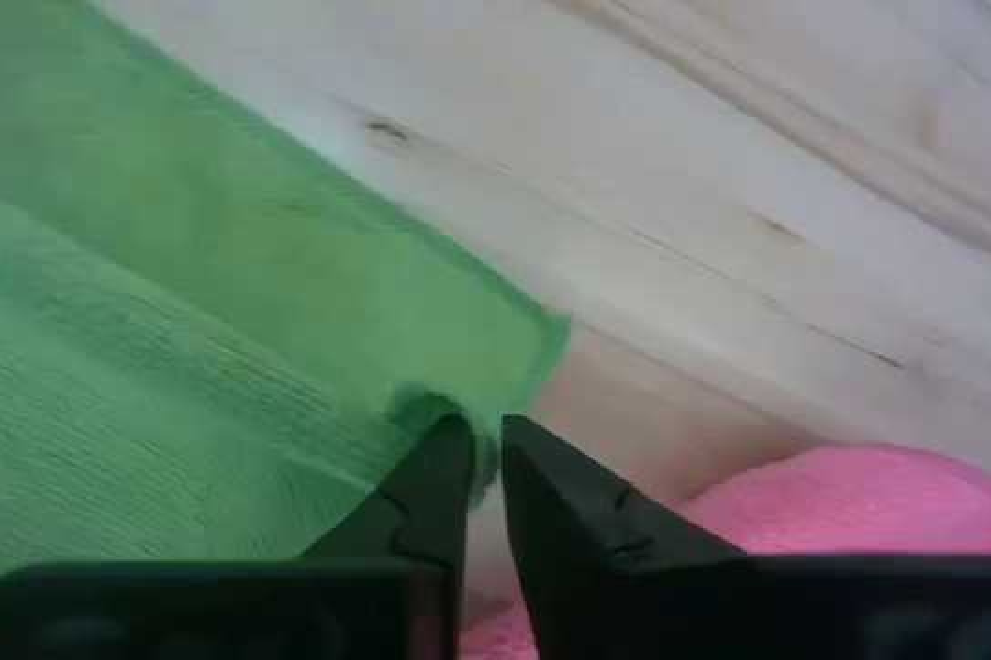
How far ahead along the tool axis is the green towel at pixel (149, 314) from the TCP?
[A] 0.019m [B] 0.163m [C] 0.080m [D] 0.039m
D
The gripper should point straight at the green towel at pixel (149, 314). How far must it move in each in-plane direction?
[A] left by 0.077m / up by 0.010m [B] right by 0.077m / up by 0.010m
A
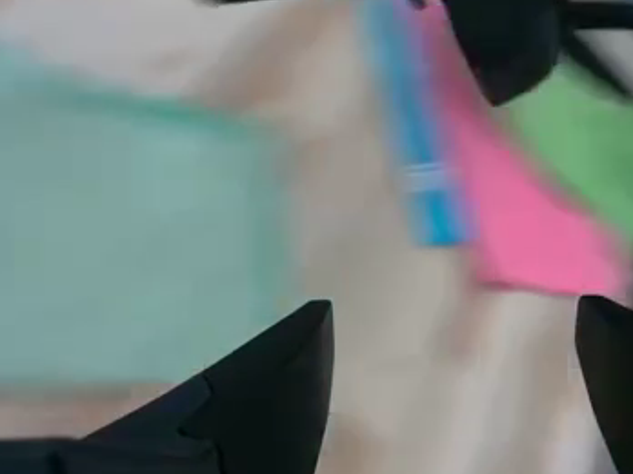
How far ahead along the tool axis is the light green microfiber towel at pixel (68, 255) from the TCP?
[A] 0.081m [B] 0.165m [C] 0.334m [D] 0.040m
B
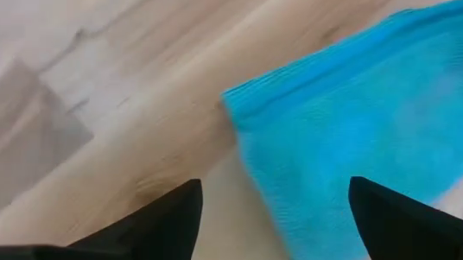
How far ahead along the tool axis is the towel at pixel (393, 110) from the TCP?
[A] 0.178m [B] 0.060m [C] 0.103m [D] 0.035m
B
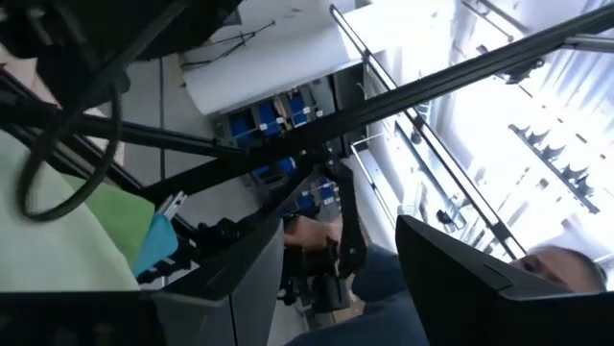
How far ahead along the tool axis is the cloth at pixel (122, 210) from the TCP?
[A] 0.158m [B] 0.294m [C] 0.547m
B
